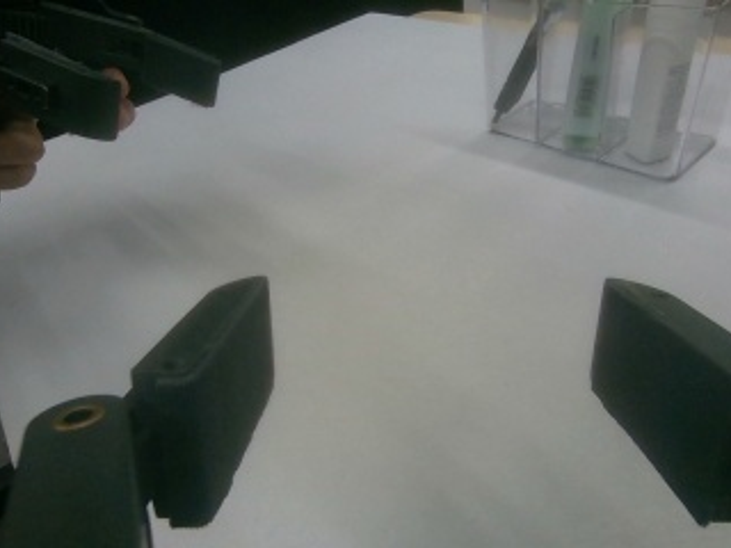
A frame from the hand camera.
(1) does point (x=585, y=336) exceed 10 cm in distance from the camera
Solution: yep
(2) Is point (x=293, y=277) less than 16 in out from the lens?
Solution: yep
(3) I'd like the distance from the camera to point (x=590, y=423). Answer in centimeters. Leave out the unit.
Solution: 16.5
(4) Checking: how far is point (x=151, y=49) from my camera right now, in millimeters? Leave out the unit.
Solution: 245
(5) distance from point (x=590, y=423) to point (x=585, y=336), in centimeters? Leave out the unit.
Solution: 3.9
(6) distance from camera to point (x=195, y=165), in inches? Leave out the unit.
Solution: 14.8
